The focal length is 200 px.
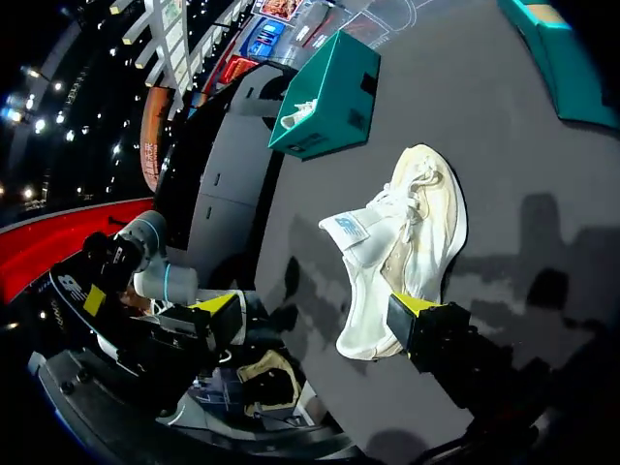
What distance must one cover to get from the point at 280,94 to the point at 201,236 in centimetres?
226.1

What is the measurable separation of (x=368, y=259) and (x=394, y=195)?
86 millimetres

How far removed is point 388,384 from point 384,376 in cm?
1.7

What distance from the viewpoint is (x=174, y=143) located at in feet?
6.666

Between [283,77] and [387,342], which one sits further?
[283,77]

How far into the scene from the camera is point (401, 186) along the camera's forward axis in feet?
0.731

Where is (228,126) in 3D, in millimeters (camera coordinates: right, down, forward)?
(-1118, -1254, 2299)

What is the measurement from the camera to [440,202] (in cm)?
20.5

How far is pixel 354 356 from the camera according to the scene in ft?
0.611

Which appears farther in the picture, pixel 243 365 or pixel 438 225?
pixel 243 365

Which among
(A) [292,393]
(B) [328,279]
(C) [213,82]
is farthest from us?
(C) [213,82]

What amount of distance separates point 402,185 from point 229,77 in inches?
273.60

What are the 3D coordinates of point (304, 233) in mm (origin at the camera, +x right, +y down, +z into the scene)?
(-28, 33, 606)

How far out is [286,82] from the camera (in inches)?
100.36

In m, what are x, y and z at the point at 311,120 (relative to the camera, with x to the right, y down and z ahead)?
(-0.006, -0.214, 0.394)

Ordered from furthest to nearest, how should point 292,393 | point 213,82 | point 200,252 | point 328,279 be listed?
1. point 213,82
2. point 200,252
3. point 292,393
4. point 328,279

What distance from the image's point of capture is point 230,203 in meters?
2.470

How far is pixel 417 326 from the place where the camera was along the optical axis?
7.2 centimetres

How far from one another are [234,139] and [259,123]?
40.4 centimetres

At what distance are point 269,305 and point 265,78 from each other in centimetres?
296.7

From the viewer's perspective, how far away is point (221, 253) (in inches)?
97.36

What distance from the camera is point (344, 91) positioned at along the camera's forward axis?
14.96 inches
